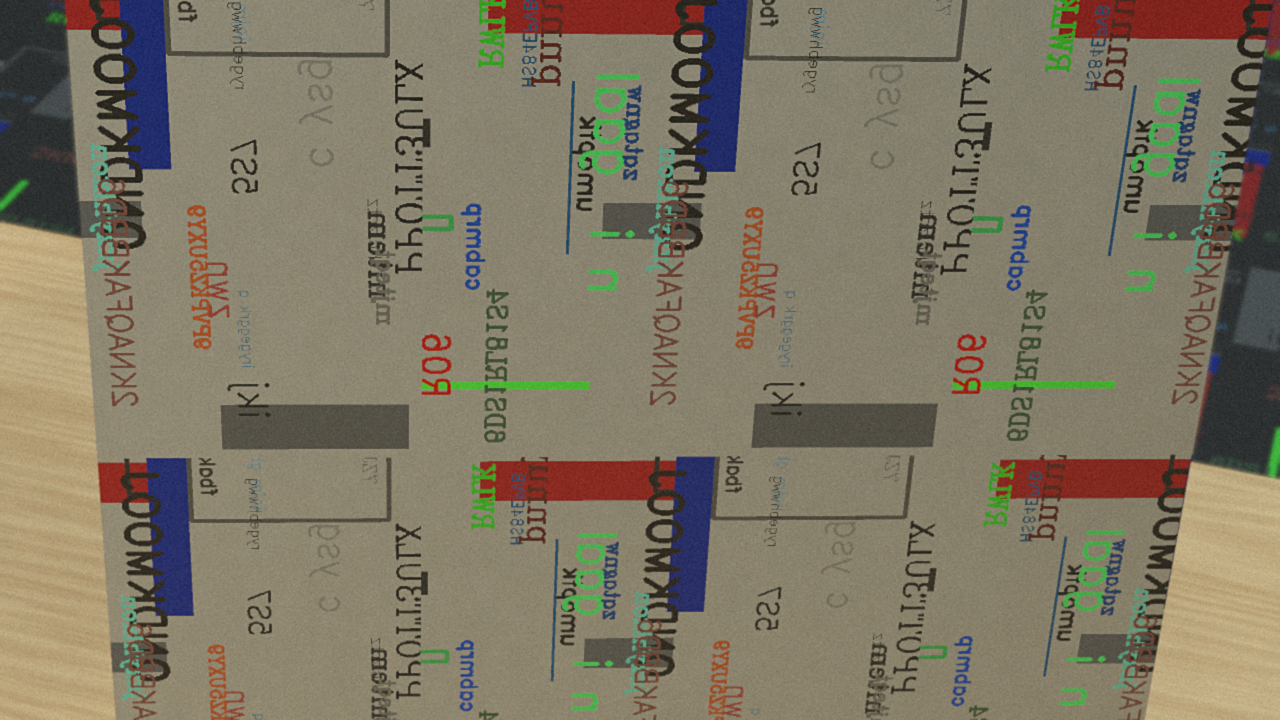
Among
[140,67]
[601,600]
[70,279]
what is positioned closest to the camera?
[140,67]

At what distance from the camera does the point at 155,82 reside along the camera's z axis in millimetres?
404

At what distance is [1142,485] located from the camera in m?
0.454

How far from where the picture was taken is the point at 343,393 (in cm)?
43.4

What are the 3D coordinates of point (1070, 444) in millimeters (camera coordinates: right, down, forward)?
(66, 13, 449)

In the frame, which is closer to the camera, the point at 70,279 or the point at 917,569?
the point at 917,569

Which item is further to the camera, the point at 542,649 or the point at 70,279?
the point at 70,279

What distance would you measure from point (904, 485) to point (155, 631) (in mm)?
118

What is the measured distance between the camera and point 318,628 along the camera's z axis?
18.05 inches

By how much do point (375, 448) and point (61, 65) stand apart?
176.7 centimetres

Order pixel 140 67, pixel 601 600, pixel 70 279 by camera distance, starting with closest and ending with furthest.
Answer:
pixel 140 67 < pixel 601 600 < pixel 70 279

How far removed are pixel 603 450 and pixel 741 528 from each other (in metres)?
0.026

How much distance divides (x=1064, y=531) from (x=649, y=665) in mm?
69

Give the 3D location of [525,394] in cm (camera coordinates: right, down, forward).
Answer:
(-1.7, 0.5, 43.7)

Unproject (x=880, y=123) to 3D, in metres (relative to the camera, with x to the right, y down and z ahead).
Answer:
(0.034, -0.033, 0.415)

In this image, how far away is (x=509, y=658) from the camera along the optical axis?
0.464m

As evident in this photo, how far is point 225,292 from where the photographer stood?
42.3cm

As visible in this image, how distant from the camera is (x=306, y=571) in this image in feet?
1.483

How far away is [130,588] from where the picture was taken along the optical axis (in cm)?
45.2

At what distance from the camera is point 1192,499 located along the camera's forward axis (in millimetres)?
644

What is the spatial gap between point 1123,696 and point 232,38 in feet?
0.601

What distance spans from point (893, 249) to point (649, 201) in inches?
1.45

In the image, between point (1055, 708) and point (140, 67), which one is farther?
point (1055, 708)
